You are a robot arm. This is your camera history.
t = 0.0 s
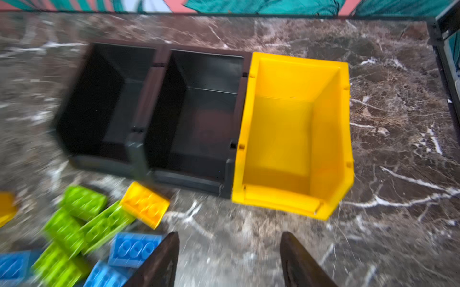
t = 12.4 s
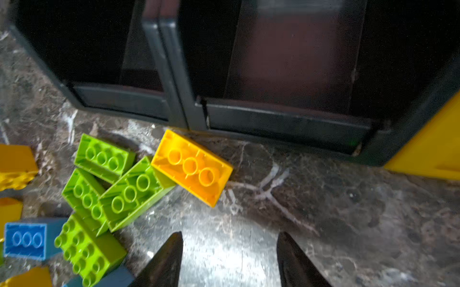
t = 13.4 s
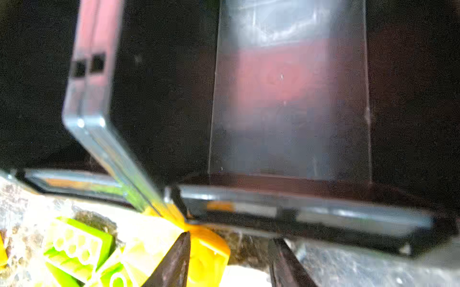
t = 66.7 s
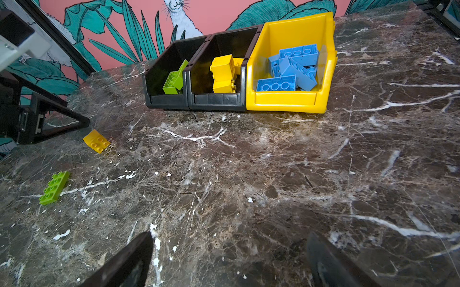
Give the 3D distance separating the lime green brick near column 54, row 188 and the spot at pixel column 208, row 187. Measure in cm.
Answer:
around 33cm
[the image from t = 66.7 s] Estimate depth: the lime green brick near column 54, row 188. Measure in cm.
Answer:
around 32cm
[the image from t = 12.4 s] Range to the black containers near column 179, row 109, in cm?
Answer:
around 11cm
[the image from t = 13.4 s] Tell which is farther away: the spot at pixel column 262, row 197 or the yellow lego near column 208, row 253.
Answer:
the yellow lego near column 208, row 253
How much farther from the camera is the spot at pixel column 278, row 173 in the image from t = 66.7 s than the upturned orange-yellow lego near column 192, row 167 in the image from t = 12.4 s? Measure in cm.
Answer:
10cm
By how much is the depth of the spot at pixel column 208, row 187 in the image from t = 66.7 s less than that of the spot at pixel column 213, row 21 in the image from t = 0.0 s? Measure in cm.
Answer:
9cm
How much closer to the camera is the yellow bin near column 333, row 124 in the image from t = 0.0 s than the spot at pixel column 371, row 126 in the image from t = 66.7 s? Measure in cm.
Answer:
3cm
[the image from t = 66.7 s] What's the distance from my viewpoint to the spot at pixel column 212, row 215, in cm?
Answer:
around 22cm
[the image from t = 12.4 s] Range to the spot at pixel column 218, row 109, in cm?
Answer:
around 10cm
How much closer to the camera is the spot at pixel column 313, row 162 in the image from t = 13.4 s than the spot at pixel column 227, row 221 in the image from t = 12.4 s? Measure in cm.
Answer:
4cm
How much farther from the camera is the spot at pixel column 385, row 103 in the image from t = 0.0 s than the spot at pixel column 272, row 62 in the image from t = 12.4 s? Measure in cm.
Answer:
13cm
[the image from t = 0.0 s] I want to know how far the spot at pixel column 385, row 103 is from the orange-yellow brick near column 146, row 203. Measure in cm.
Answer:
around 41cm
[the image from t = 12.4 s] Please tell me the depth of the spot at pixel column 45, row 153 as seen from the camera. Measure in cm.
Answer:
around 20cm
